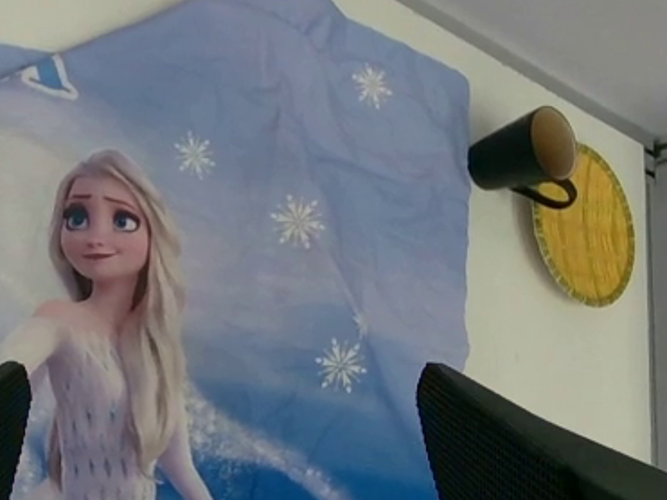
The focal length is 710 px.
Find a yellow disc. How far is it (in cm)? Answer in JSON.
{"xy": [585, 240], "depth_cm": 76.2}
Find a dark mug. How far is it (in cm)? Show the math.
Pixel: (529, 151)
Opposite edges: (470, 154), (576, 158)
Span in the image = sqrt((576 - 470)^2 + (158 - 154)^2) = 106 px
Actual span: about 9.3 cm
Depth = focal length * actual span / span in the image = 710 * 9.3 / 106 = 62.3 cm
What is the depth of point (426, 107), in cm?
66.3
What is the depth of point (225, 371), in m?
0.495
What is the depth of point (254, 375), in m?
0.503
